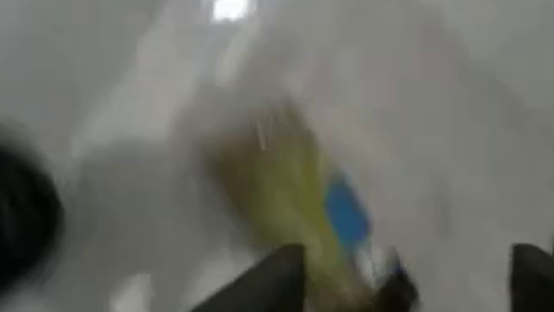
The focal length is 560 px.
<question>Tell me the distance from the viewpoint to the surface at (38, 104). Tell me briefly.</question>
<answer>Its depth is about 0.242 meters.</answer>
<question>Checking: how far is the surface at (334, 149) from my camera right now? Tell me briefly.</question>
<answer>0.274 meters from the camera.</answer>
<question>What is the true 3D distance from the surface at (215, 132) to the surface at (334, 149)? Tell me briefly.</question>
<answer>Roughly 0.058 meters.</answer>
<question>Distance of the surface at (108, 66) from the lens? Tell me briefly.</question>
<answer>0.249 meters.</answer>
